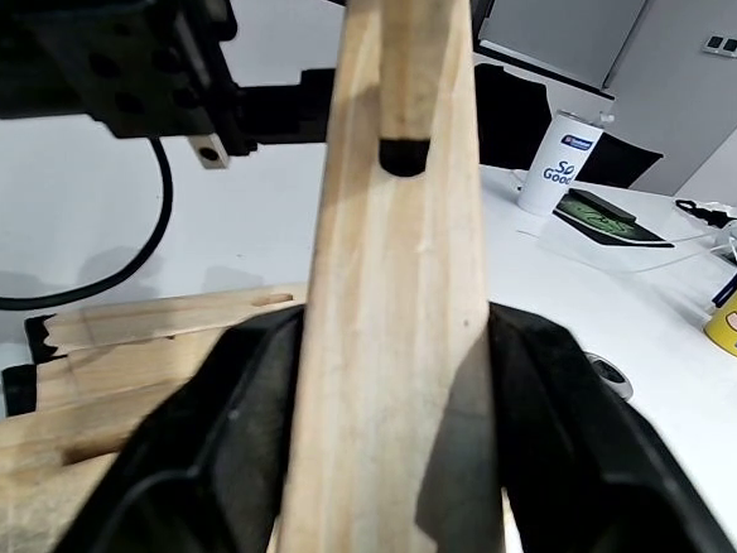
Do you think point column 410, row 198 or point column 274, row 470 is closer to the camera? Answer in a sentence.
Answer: Comparing how far point column 410, row 198 and point column 274, row 470 are from the camera, the nearer is point column 274, row 470.
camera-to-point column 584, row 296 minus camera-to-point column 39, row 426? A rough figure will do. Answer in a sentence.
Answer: Subtracting the depth of point column 39, row 426 from that of point column 584, row 296 gives 30 cm.
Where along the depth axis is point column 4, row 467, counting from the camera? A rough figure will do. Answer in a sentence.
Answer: The distance from the camera to point column 4, row 467 comes out to 15 cm.
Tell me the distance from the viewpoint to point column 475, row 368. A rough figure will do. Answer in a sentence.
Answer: In this image, the depth of point column 475, row 368 is roughly 8 cm.
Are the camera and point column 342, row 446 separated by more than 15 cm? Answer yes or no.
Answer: No
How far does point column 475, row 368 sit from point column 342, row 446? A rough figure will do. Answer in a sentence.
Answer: As the crow flies, point column 342, row 446 to point column 475, row 368 is 3 cm.
